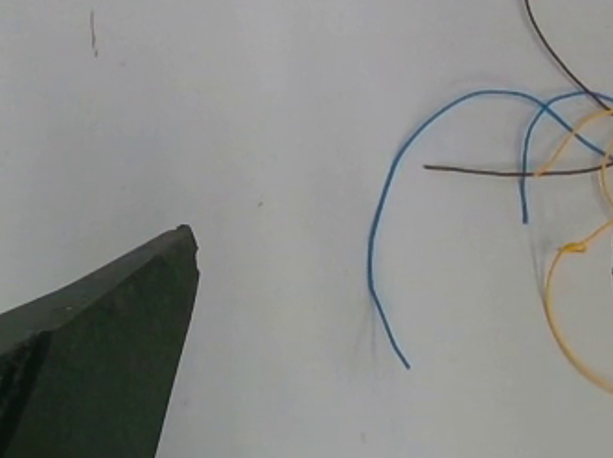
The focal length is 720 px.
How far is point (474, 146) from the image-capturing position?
38.5cm

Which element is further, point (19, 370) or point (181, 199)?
point (181, 199)

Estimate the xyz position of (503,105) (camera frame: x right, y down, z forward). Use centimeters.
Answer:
(11.0, -6.9, 38.9)

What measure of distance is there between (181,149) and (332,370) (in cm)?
13.4

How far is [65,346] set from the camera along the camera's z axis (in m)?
0.101

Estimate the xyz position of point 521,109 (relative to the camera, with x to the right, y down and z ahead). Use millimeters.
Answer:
(121, -67, 390)

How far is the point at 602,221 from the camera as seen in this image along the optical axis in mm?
382

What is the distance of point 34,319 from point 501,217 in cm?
31.0

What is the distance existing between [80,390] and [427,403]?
280 millimetres

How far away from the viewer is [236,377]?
1.179ft

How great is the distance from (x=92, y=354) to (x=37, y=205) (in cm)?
27.8

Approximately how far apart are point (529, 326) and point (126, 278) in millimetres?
293

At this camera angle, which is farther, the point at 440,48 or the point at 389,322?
the point at 440,48

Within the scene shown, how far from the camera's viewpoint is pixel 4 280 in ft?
1.183

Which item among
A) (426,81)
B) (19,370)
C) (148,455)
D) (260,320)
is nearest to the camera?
(19,370)

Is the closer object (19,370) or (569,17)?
(19,370)

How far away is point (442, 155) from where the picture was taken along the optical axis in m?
0.383

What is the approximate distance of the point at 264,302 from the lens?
0.365 metres

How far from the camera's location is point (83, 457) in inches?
4.21

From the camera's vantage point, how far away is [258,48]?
38.6 centimetres

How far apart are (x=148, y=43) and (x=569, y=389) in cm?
28.4

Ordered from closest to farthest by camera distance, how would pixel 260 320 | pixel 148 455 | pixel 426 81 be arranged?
pixel 148 455
pixel 260 320
pixel 426 81

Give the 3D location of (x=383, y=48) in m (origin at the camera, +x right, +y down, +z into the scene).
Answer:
(0.043, -0.100, 0.391)
